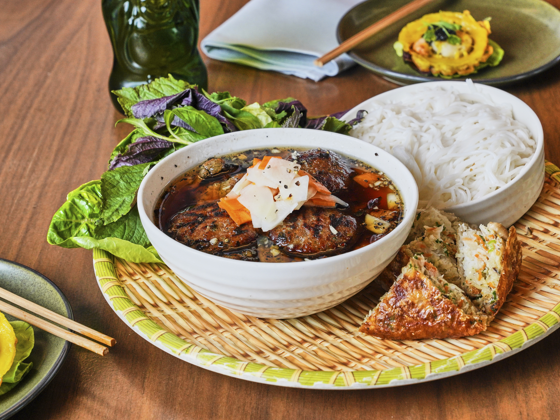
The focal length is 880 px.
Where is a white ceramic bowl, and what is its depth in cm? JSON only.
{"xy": [276, 276], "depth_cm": 44.0}
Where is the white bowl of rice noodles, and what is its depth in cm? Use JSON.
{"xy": [460, 147], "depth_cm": 58.7}
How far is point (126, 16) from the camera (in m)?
0.671
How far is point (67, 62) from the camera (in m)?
0.841
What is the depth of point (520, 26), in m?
0.819
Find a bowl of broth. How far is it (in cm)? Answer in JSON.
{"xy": [279, 244], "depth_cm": 47.4}
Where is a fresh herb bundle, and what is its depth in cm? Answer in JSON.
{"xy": [152, 142], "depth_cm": 58.9}
